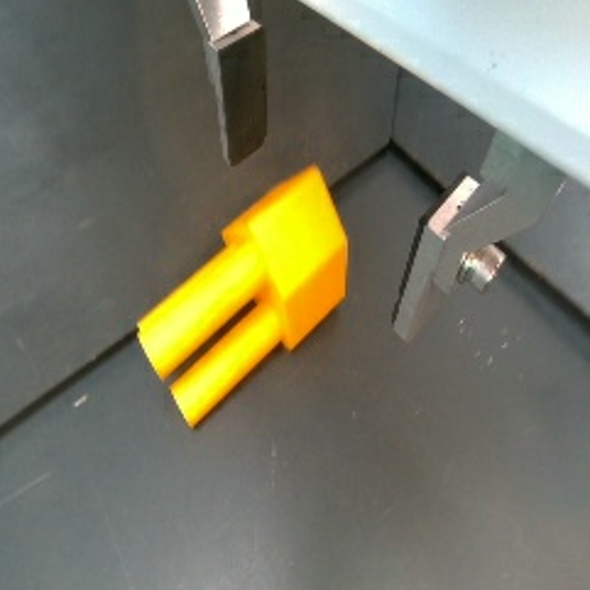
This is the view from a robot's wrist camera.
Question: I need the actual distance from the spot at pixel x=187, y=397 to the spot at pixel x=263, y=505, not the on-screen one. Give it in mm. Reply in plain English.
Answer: About 53mm, straight-line.

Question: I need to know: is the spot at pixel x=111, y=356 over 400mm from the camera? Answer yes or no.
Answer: No.

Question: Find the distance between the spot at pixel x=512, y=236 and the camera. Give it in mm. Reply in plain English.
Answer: The depth is 237mm.

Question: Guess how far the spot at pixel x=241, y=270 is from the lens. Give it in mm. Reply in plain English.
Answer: Roughly 176mm from the viewpoint.

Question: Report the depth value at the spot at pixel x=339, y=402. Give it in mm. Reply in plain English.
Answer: Close to 204mm.

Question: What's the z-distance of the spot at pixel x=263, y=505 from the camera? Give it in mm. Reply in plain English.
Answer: Roughly 181mm from the viewpoint.

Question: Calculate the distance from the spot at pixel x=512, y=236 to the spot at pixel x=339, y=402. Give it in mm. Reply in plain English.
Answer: The distance is about 137mm.

